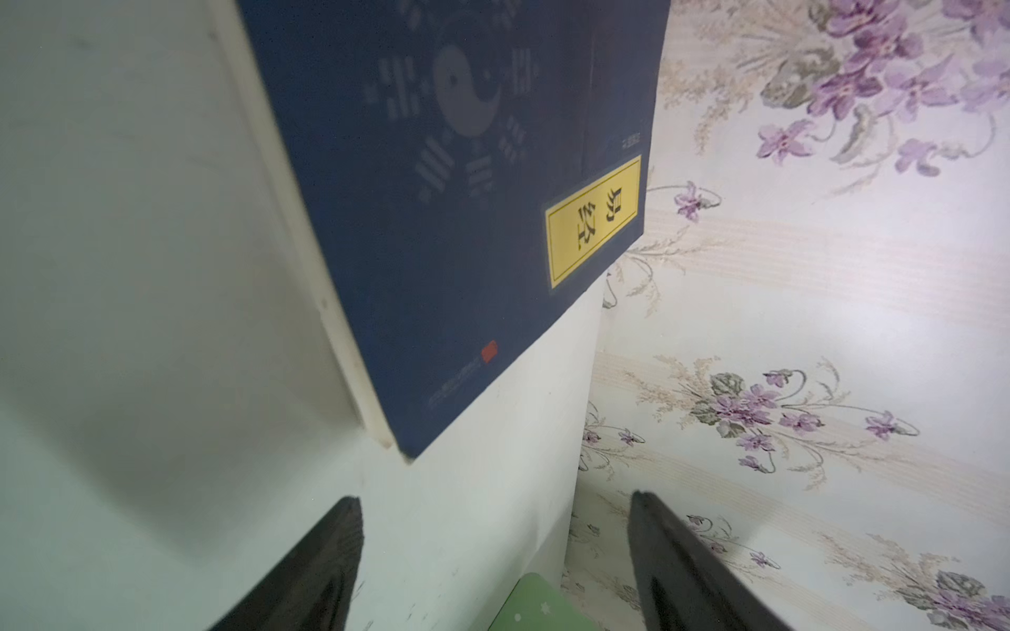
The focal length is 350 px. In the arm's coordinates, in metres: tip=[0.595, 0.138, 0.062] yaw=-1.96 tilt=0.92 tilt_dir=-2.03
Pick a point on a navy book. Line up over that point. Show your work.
Navy book: at (454, 123)
Spot straight below the gripper: (385, 423)
Offset right in the picture ≈ 0.027 m
Offset up in the picture ≈ 0.085 m
Picture right, in the arm's axes = (cos(yaw), sin(yaw)) = (cos(-1.96), sin(-1.96)) = (-0.379, -0.925)
Picture up, in the arm's axes = (-sin(yaw), cos(yaw)) = (0.925, -0.379)
Move = offset right × picture right + offset up × picture up = 0.027 × (-0.379, -0.925) + 0.085 × (0.925, -0.379) = (0.068, -0.057) m
Target = tip + move = (0.595, 0.138) + (0.068, -0.057) = (0.663, 0.081) m
Distance to move = √(0.068² + (-0.057)²) = 0.089 m
Already lined up (within 0.02 m)? 0.089 ≥ 0.02, so no
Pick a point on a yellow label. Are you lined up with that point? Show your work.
Yellow label: at (587, 217)
Spot straight below the gripper: (385, 423)
Offset right in the picture ≈ 0.101 m
Offset up in the picture ≈ 0.047 m
Picture right, in the arm's axes = (cos(yaw), sin(yaw)) = (cos(-1.96), sin(-1.96)) = (-0.379, -0.925)
Picture up, in the arm's axes = (-sin(yaw), cos(yaw)) = (0.925, -0.379)
Move = offset right × picture right + offset up × picture up = 0.101 × (-0.379, -0.925) + 0.047 × (0.925, -0.379) = (0.005, -0.111) m
Target = tip + move = (0.595, 0.138) + (0.005, -0.111) = (0.600, 0.027) m
Distance to move = √(0.005² + (-0.111)²) = 0.111 m
Lined up (within 0.02 m)? 0.111 ≥ 0.02, so no
